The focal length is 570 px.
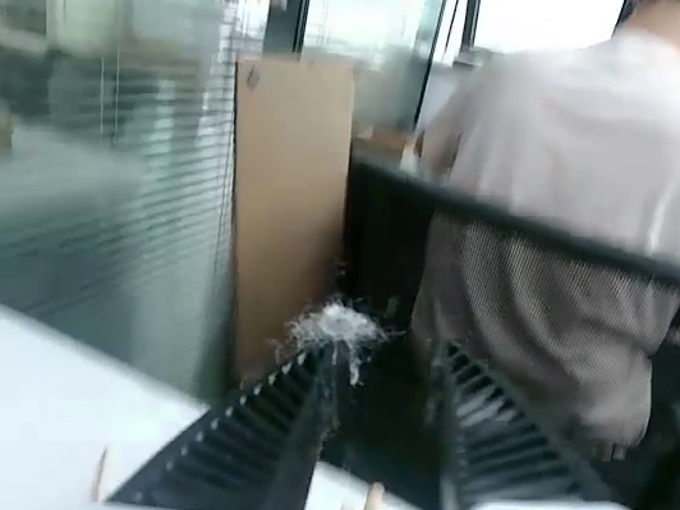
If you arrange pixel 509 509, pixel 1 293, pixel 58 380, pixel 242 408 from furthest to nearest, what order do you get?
pixel 1 293 → pixel 58 380 → pixel 242 408 → pixel 509 509

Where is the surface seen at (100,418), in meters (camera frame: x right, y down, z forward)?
(-0.202, 0.139, 0.504)

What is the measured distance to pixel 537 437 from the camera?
95mm

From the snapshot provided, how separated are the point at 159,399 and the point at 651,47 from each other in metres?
0.683

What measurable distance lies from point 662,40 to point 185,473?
80.9 centimetres

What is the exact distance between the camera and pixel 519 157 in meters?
0.722

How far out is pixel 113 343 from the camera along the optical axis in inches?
42.74

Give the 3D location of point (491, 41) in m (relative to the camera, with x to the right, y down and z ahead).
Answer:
(0.526, -0.742, 1.982)

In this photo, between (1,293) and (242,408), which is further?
(1,293)

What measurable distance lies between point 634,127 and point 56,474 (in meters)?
0.670

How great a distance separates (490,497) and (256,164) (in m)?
1.081

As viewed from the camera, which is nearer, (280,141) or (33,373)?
(33,373)

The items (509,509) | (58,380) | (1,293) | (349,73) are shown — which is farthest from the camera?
(349,73)

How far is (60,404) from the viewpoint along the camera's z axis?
513mm

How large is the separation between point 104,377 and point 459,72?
1.784m

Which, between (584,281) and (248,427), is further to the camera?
(584,281)

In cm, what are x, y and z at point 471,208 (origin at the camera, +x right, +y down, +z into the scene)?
(16.7, -5.9, 72.7)

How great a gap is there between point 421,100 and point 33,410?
5.514 ft

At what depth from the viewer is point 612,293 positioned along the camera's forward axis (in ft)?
2.201

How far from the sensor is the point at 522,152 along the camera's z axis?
0.720 m

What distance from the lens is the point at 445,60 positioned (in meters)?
2.043

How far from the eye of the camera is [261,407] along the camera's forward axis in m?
0.106

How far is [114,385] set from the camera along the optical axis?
546mm
